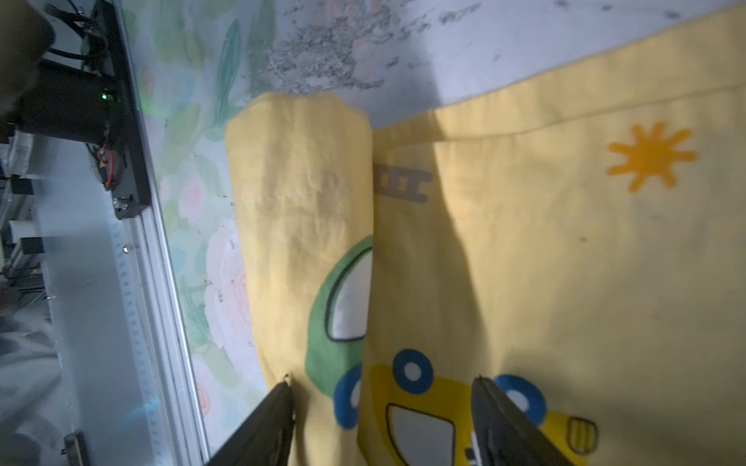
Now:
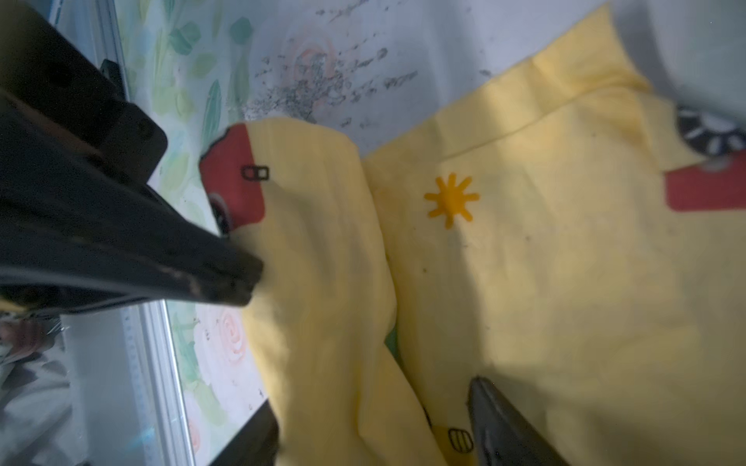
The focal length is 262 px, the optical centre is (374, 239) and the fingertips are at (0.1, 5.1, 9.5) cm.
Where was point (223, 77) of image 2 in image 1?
[244, 17]
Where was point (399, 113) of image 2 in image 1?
[455, 52]
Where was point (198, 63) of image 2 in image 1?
[213, 4]
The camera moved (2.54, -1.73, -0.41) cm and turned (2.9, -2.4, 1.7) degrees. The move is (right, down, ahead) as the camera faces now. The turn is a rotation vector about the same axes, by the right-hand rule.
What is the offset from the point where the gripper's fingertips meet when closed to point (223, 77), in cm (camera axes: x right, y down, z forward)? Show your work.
In image 1: (244, 17)
Lens distortion: small
Without the rotation = (244, 17) rotated by (-2.9, 2.4, -1.7) degrees = (256, 46)
Parallax in x = 256 - 223 = 33 px
Pixels from centre = 256 - 374 = -118 px
Depth = (focal length * move right - pixels from centre * move ahead) / parallax = (262 * 2.54 - (-118) * (-0.41)) / 33 = (665.48 - 48.38) / 33 = 617.1 / 33 = 18.7 cm
Right of the camera ≈ -10.8 cm
Down from the camera ≈ -10.8 cm
From the fingertips = (right, down, depth) - fingertips = (-10.8, -10.8, 18.7) - (0.1, 5.1, 9.5) = (-10.9, -15.9, 9.2) cm
Between the fingers? no
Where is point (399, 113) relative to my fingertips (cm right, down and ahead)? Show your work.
In image 1: (455, 52)
Lens distortion: small
Without the rotation = (455, 52) rotated by (-2.9, 2.4, -1.7) degrees = (459, 67)
Parallax in x = 459 - 399 = 60 px
Pixels from centre = 459 - 374 = 85 px
Depth = (focal length * move right - pixels from centre * move ahead) / parallax = (262 * 2.54 - 85 * (-0.41)) / 60 = (665.48 - (-34.85)) / 60 = 700.33 / 60 = 11.7 cm
Right of the camera ≈ 1.1 cm
Down from the camera ≈ -5.3 cm
From the fingertips = (right, down, depth) - fingertips = (1.1, -5.3, 11.7) - (0.1, 5.1, 9.5) = (1.0, -10.4, 2.2) cm
Between the fingers? no
